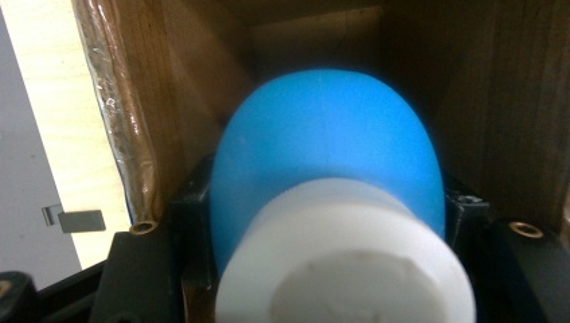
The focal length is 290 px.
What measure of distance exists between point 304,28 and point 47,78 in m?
0.225

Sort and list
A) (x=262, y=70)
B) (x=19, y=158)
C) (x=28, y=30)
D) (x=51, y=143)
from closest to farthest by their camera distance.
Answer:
(x=262, y=70) → (x=28, y=30) → (x=51, y=143) → (x=19, y=158)

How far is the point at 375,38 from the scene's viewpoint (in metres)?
0.207

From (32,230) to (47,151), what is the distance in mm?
1094

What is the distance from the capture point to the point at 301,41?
0.213m

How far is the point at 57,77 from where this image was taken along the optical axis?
0.819 ft

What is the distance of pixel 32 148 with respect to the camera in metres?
0.983

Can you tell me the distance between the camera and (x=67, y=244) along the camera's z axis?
3.495ft

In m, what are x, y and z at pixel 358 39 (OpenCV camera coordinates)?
(0.052, -0.088, 0.209)

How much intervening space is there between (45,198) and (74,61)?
105.5 centimetres

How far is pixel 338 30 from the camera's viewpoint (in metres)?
0.209

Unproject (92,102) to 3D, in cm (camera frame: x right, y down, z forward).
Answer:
(-16.9, -5.1, 25.3)

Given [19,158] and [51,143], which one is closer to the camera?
[51,143]

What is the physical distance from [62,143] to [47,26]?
9.9 centimetres

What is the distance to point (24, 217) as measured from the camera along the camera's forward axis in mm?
1053

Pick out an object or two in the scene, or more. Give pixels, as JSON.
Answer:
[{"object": "bulb", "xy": [330, 162]}]

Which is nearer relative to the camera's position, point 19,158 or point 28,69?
point 28,69

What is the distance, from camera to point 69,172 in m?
0.272
